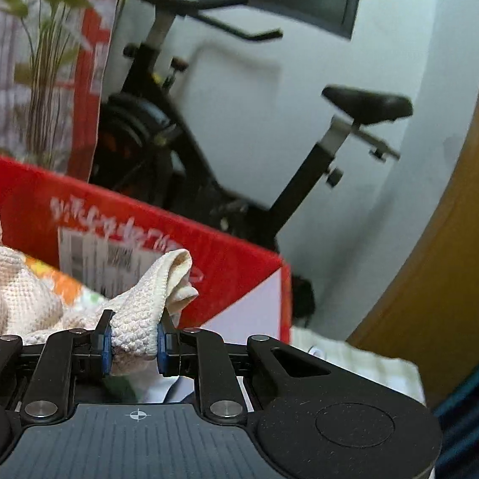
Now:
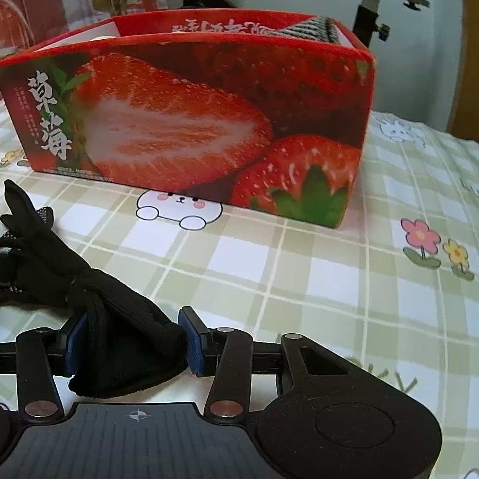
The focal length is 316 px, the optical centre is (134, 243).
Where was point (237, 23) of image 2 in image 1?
[138, 228]
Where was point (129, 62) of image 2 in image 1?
out of view
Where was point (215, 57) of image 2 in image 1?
out of view
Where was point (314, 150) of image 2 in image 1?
out of view
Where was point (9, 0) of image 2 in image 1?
out of view
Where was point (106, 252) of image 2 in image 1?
out of view
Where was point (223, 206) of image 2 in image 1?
out of view
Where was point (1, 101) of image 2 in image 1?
out of view
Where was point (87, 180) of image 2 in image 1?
out of view
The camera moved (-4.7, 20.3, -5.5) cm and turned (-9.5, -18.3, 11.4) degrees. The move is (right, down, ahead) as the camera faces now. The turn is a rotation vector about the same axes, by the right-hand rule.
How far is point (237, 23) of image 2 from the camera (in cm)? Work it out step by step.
In image 1: (138, 228)
Lens distortion: too large to triangulate
Estimated depth ≈ 29.8 cm
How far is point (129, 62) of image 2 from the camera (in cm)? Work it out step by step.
In image 1: out of view, so can't triangulate
Estimated depth ≈ 18.4 cm
